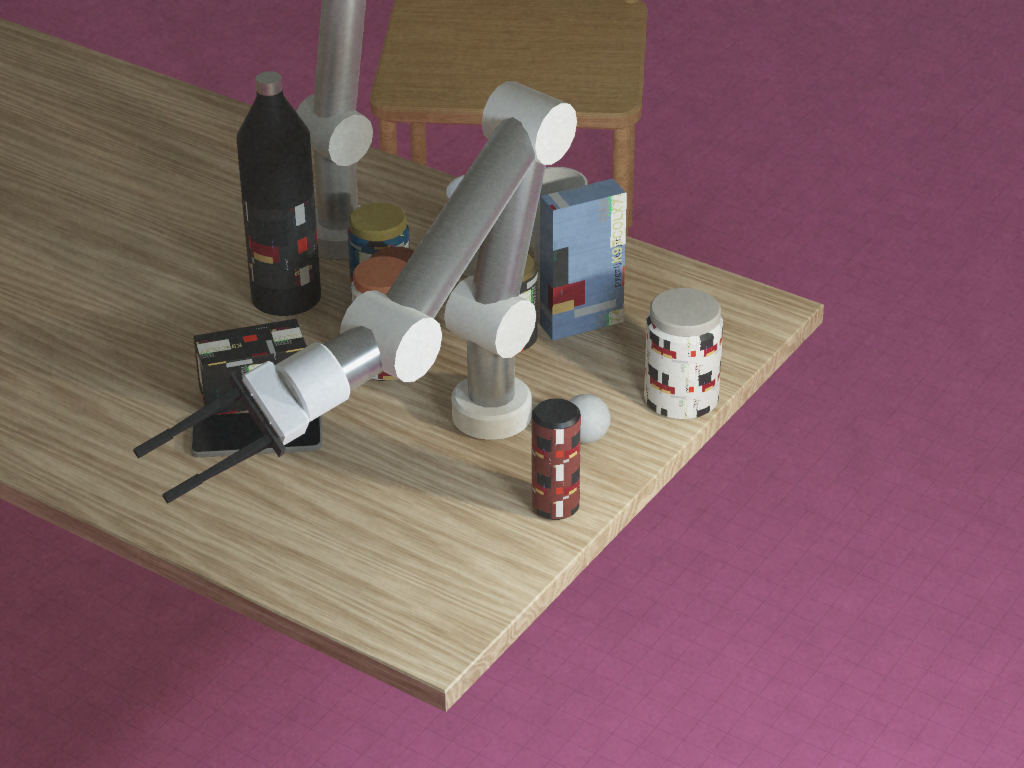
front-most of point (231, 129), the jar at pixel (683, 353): the jar at pixel (683, 353)
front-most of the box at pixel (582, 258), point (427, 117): the box at pixel (582, 258)
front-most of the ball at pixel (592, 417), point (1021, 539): the ball at pixel (592, 417)
